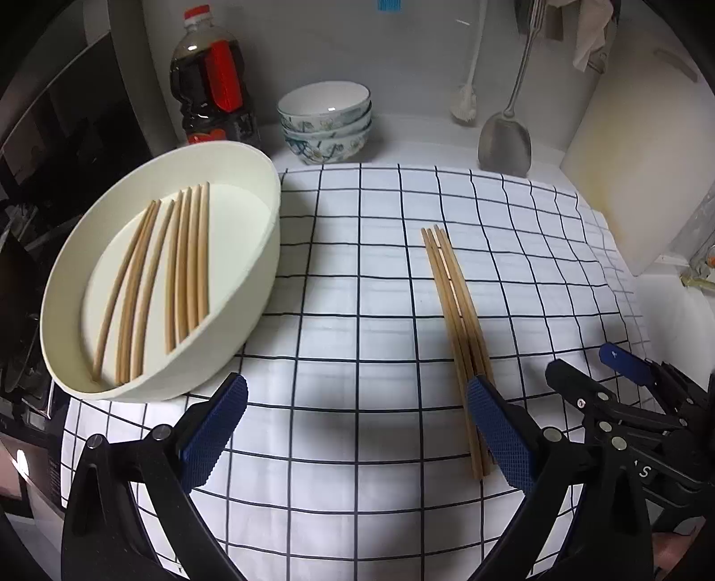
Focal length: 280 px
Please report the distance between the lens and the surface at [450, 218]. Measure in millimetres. 290
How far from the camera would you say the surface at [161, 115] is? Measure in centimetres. 27.5
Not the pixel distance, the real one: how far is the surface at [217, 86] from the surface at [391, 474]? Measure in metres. 0.413
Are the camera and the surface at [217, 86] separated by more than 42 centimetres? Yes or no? no
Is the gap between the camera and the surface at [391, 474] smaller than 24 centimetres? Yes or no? yes
